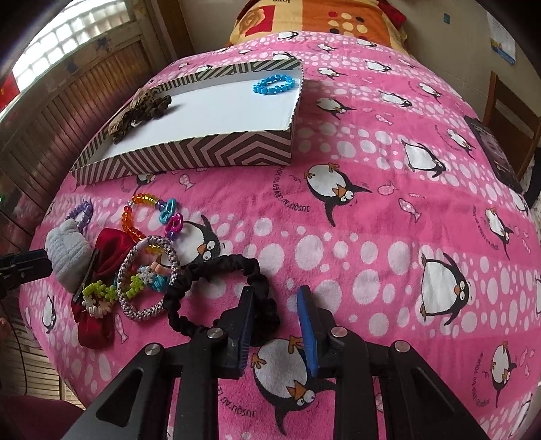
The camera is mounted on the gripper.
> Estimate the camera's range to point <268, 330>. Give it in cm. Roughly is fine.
about 11 centimeters
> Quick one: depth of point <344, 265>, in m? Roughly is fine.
about 0.13 meters
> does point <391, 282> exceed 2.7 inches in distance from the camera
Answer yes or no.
yes
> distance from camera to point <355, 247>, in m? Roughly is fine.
about 0.13 meters
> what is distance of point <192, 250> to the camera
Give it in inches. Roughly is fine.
about 6 inches
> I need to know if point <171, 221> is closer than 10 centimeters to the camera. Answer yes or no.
no
